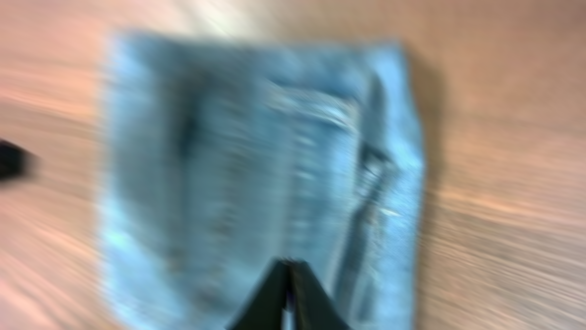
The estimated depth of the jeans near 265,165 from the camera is 22.2 cm.
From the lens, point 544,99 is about 15.8 cm away.
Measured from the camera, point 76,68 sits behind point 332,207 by 9.7 cm.
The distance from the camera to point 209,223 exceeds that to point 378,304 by 5.0 cm.
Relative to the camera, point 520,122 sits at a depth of 16.3 cm.
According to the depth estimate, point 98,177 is 30.0 cm from the camera.
